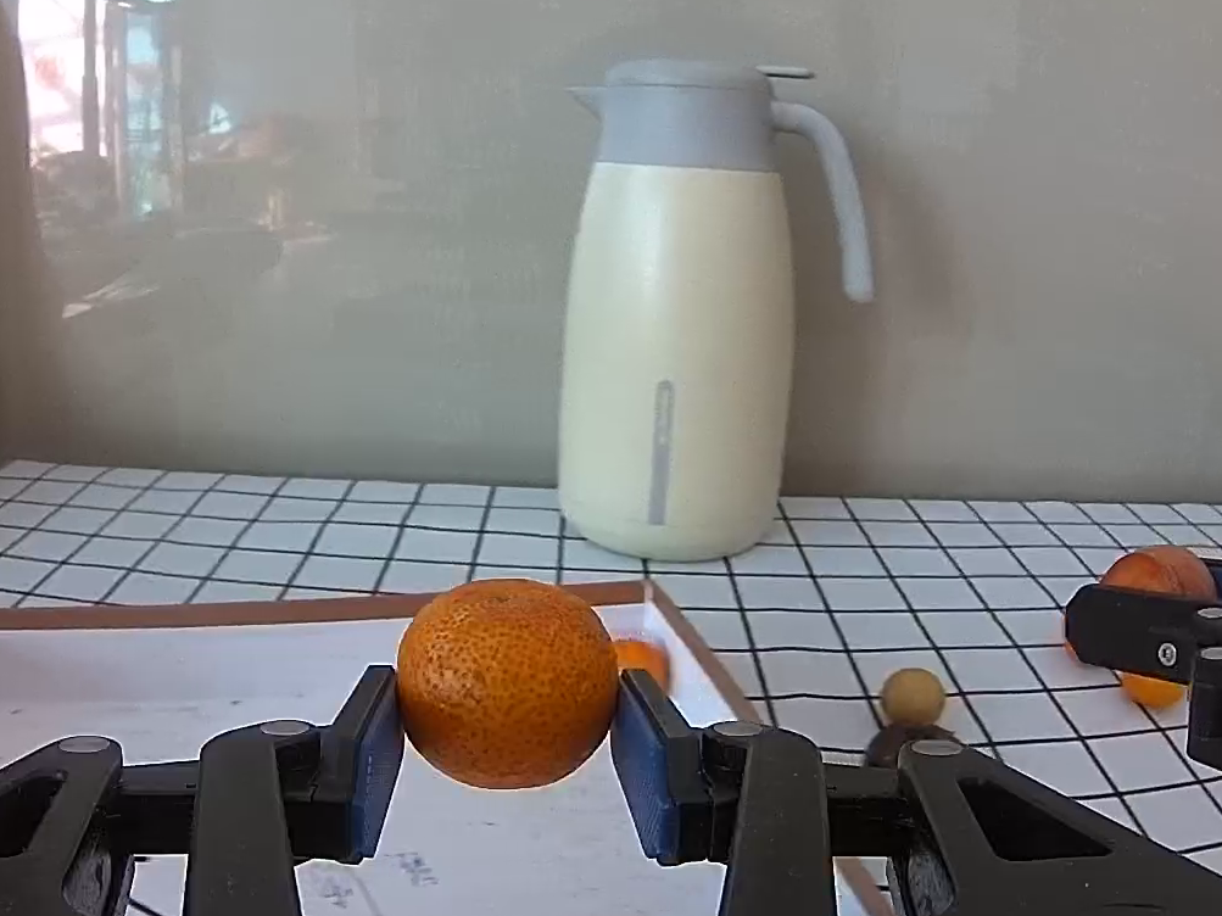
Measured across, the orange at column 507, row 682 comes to 36 millimetres.
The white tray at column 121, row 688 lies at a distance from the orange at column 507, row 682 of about 285 millimetres.
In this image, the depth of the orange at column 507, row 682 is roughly 134 millimetres.
